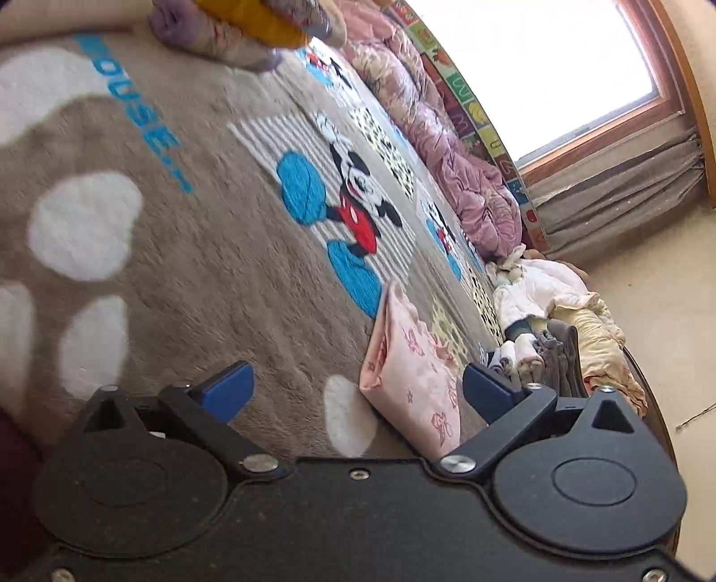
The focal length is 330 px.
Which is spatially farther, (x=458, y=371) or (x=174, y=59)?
(x=458, y=371)

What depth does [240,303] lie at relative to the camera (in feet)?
0.69

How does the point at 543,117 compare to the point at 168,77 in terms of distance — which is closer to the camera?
the point at 168,77

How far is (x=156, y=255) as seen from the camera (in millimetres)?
172

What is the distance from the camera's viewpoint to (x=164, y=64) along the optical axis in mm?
242

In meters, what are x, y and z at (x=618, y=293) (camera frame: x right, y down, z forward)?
(1.714, 0.038, 1.724)

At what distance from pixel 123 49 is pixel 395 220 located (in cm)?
49.3

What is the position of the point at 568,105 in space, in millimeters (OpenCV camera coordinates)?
(1331, -1163, 1579)

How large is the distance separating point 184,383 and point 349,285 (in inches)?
8.19

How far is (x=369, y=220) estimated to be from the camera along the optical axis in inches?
18.84

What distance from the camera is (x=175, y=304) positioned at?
0.560ft

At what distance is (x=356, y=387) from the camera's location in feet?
0.88

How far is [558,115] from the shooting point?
64.11 inches

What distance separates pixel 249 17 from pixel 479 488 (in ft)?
1.42

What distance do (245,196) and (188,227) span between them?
0.260 ft

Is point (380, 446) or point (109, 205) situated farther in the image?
point (380, 446)

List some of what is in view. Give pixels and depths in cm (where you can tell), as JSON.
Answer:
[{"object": "Mickey Mouse blanket", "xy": [202, 269], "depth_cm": 19.6}, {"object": "folded pink garment", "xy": [410, 381]}]

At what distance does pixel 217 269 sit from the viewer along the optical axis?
20.6 centimetres
